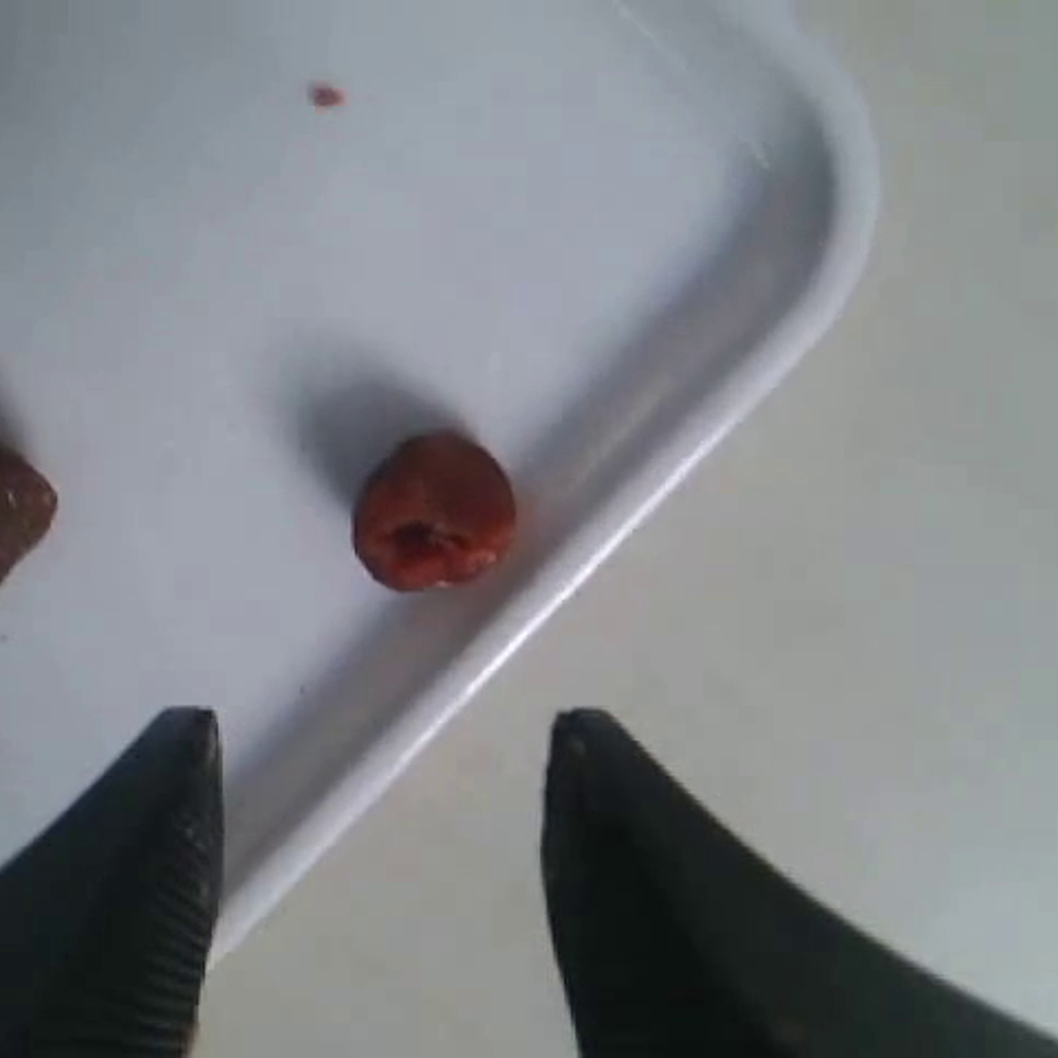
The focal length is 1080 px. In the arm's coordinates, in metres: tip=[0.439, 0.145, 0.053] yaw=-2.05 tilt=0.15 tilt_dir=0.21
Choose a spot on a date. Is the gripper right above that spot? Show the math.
Date: pixel (437, 510)
Spot straight below the gripper: (423, 590)
Error right in the image ≈ 0.001 m
Error up in the image ≈ 0.019 m
Image right, in the arm's axes = (cos(yaw), sin(yaw)) = (cos(-2.05), sin(-2.05)) = (-0.461, -0.887)
Image up, in the arm's axes = (-sin(yaw), cos(yaw)) = (0.887, -0.461)
Move = error right × image right + error up × image up = 0.001 × (-0.461, -0.887) + 0.019 × (0.887, -0.461) = (0.016, -0.010) m
New position = tip + move = (0.439, 0.145) + (0.016, -0.010) = (0.455, 0.135) m
Distance to move = √(0.016² + (-0.010)²) = 0.019 m
Lined up (within 0.02 m)? 0.019 < 0.02, so yes
